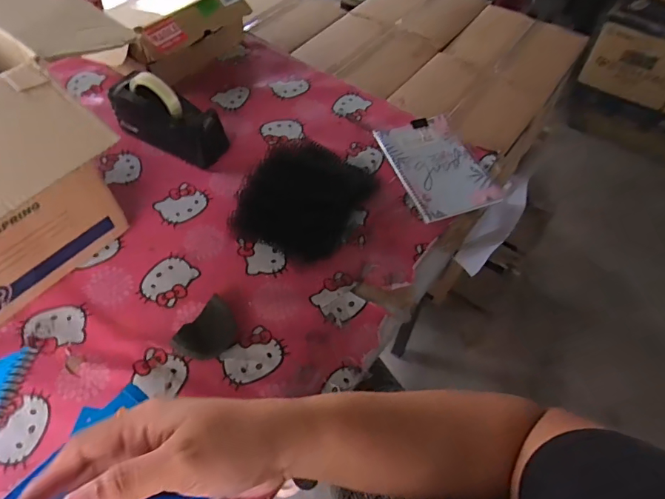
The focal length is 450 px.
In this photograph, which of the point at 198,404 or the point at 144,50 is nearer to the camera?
the point at 198,404

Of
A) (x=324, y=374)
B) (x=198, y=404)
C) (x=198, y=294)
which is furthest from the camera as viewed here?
(x=198, y=294)

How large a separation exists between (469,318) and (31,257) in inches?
44.91

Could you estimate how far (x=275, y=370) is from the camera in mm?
606

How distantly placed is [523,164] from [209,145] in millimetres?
770

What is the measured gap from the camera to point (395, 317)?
2.163 ft

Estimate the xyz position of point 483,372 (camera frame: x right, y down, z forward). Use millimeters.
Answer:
(481, 391, 1443)

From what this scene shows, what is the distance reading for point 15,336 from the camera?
2.031 feet

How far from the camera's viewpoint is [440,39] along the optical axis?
3.649 ft

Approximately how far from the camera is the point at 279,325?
0.641 meters

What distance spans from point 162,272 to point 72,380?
0.186 meters

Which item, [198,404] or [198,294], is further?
[198,294]

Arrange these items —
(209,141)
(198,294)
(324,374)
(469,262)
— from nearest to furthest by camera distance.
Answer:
(324,374), (198,294), (209,141), (469,262)

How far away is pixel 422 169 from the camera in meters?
0.803

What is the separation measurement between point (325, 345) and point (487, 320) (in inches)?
34.98

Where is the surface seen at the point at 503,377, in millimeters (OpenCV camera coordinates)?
(538, 403, 1421)

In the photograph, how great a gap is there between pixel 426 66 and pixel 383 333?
70.1 cm

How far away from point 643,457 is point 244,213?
58.0 centimetres

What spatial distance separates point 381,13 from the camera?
1177 mm

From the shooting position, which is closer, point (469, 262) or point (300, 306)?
point (300, 306)

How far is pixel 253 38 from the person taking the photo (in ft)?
3.333

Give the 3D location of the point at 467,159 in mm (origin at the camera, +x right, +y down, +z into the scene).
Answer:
(248, -165, 829)

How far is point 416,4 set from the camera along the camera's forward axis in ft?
3.896
